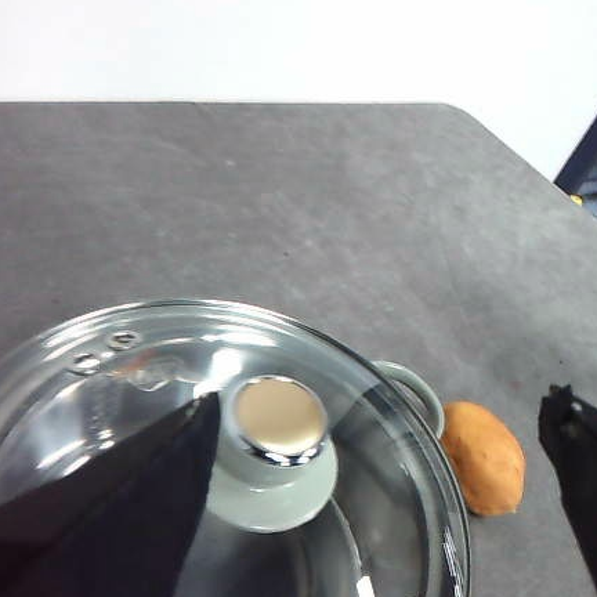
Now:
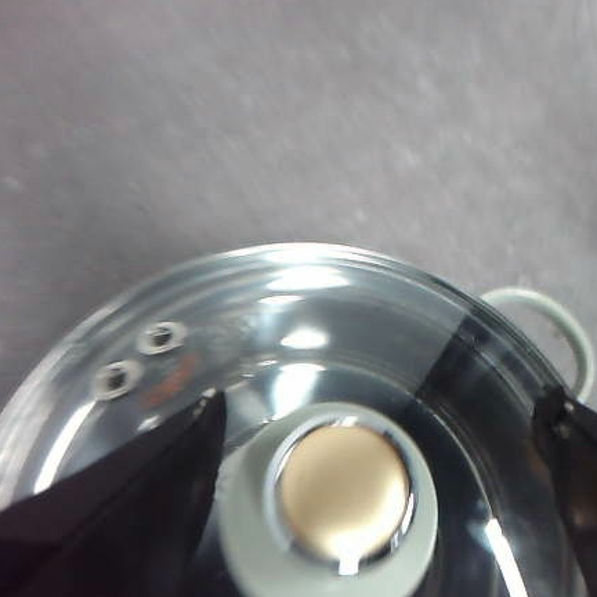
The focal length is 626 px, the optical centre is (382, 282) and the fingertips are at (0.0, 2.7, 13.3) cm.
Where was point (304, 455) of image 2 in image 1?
[253, 393]
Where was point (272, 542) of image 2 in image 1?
[231, 445]
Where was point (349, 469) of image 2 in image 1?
[285, 406]
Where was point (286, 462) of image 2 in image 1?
[240, 395]
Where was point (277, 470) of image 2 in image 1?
[233, 400]
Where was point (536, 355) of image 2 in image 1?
[412, 409]
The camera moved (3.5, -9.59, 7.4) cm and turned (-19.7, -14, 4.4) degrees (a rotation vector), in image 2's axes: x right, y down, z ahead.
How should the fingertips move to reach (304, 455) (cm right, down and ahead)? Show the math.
In image 1: (253, 393)
Lens distortion: small
With the camera's turn undone = (253, 393) rotated by (19.7, 14, -4.4) degrees = (410, 178)
Disparity in y = 178 - 455 = -277 px
Pixels from centre = 178 - 282 = -104 px
Depth = (focal length × move down - pixels from centre × move ahead) / disparity = (626 × (-9.59) - (-104) × 7.4) / (-277) = (-6003.34 - (-769.6)) / (-277) = -5233.74 / (-277) = 18.9 cm
Right of the camera = (x - centre x) × depth / focal length = (304 - 382) × 18.9 / 626 = -2.4 cm
Down from the camera = (y - centre y) × depth / focal length = (455 - 282) × 18.9 / 626 = 5.2 cm
Offset = (right, down, depth) - fingertips = (-2.4, 5.2, 18.9) - (0.0, 2.7, 13.3) = (-2.4, 2.5, 5.6) cm
Would the fingertips close on that exact spot? no
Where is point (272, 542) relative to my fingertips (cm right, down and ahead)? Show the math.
In image 1: (231, 445)
Lens distortion: small
With the camera's turn undone = (231, 445) rotated by (19.7, 14, -4.4) degrees = (394, 229)
Disparity in y = 229 - 542 = -313 px
Pixels from centre = 229 - 282 = -53 px
Depth = (focal length × move down - pixels from centre × move ahead) / disparity = (626 × (-9.59) - (-53) × 7.4) / (-313) = (-6003.34 - (-392.2)) / (-313) = -5611.14 / (-313) = 17.9 cm
Right of the camera = (x - centre x) × depth / focal length = (272 - 382) × 17.9 / 626 = -3.1 cm
Down from the camera = (y - centre y) × depth / focal length = (542 - 282) × 17.9 / 626 = 7.4 cm
Offset = (right, down, depth) - fingertips = (-3.1, 7.4, 17.9) - (0.0, 2.7, 13.3) = (-3.1, 4.7, 4.6) cm
Would the fingertips close on that exact spot? no
